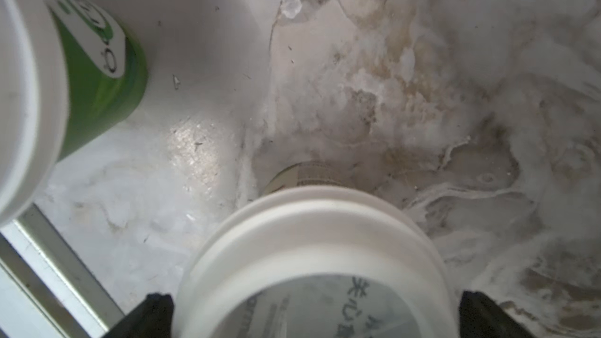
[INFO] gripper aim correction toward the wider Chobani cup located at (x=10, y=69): 57 millimeters to the left and 71 millimeters up.
